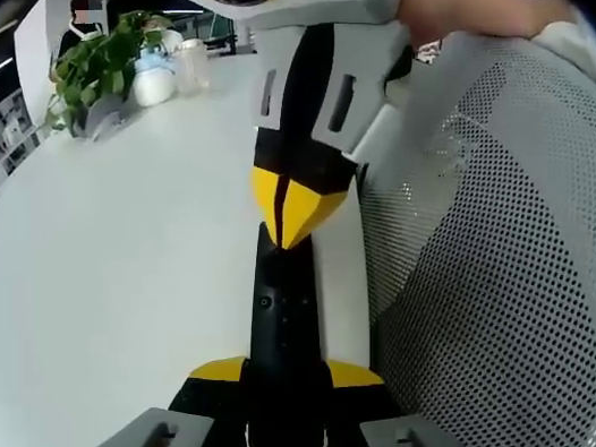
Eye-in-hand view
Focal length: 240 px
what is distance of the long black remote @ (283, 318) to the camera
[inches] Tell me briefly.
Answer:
From where the picture was taken, the long black remote @ (283, 318) is about 4.8 in away.
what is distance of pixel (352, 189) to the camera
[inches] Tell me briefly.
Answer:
From where the picture was taken, pixel (352, 189) is about 8.8 in away.
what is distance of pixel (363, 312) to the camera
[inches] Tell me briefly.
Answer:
From where the picture was taken, pixel (363, 312) is about 5.7 in away.
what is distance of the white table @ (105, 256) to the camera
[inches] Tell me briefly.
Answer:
From where the picture was taken, the white table @ (105, 256) is about 6.5 in away.
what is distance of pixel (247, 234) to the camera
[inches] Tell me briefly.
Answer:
From where the picture was taken, pixel (247, 234) is about 7.3 in away.
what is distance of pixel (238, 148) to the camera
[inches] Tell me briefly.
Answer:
From where the picture was taken, pixel (238, 148) is about 11.0 in away.
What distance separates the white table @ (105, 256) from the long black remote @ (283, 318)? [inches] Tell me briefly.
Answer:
The white table @ (105, 256) and the long black remote @ (283, 318) are 6.8 in apart.
